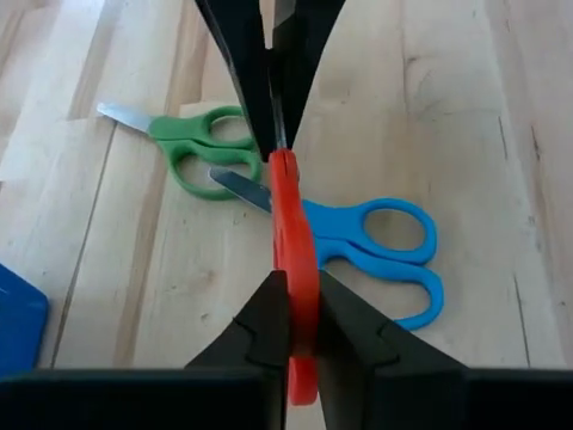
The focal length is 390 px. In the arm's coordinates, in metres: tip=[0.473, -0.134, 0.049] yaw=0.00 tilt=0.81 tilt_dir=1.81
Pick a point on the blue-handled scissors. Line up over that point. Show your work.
Blue-handled scissors: at (380, 250)
Spot straight below the gripper: (299, 286)
Offset right in the image ≈ 0.026 m
Offset up in the image ≈ 0.028 m
Image right, in the arm's axes = (cos(yaw), sin(yaw)) = (cos(0.00), sin(0.00)) = (1.000, 0.000)
Image up, in the arm's axes = (-sin(yaw), cos(yaw)) = (0.000, 1.000)
Move = offset right × image right + offset up × image up = 0.026 × (1.000, 0.000) + 0.028 × (0.000, 1.000) = (0.026, 0.028) m
Target = tip + move = (0.473, -0.134) + (0.026, 0.028) = (0.499, -0.106) m
Length of the move = √(0.026² + 0.028²) = 0.038 m
Lined up before moving (within 0.02 m)? 0.038 ≥ 0.02, so no
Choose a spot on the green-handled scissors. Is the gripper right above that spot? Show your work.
Green-handled scissors: at (197, 148)
Spot straight below the gripper: (299, 286)
Offset right in the image ≈ -0.063 m
Offset up in the image ≈ 0.097 m
Image right, in the arm's axes = (cos(yaw), sin(yaw)) = (cos(0.00), sin(0.00)) = (1.000, 0.000)
Image up, in the arm's axes = (-sin(yaw), cos(yaw)) = (0.000, 1.000)
Move = offset right × image right + offset up × image up = -0.063 × (1.000, 0.000) + 0.097 × (0.000, 1.000) = (-0.063, 0.097) m
Target = tip + move = (0.473, -0.134) + (-0.063, 0.097) = (0.410, -0.037) m
Length of the move = √((-0.063)² + 0.097²) = 0.116 m
Lined up (within 0.02 m)? 0.116 ≥ 0.02, so no
